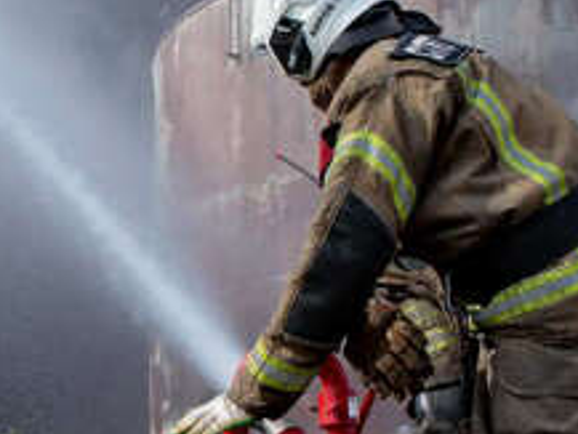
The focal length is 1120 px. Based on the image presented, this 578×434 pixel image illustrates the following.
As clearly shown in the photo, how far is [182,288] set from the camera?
1200 centimetres

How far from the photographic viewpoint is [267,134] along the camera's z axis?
11197mm

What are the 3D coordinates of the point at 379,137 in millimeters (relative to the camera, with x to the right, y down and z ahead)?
(225, -203, 2950)

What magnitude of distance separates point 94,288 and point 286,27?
15788mm

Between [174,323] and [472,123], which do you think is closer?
[472,123]

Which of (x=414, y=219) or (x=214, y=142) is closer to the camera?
(x=414, y=219)

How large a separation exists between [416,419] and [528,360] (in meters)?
0.62

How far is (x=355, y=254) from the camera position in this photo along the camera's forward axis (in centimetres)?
288

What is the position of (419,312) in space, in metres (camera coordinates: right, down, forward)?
(0.39, 0.29, 3.52)

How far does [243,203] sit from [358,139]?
831 cm

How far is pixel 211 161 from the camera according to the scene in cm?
1166

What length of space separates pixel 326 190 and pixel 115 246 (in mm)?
13698

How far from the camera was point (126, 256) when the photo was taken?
15367mm

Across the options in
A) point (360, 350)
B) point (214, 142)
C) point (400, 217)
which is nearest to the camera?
point (400, 217)

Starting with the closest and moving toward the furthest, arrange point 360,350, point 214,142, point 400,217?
point 400,217 < point 360,350 < point 214,142

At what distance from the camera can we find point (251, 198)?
440 inches

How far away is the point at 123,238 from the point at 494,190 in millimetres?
13005

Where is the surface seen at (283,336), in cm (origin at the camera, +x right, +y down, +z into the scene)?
(-2, 32, 299)

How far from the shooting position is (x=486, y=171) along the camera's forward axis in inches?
123

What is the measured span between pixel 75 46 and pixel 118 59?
0.84 m

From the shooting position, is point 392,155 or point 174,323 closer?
point 392,155

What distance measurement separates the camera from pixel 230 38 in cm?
1171

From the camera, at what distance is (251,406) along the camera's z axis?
3.13 meters
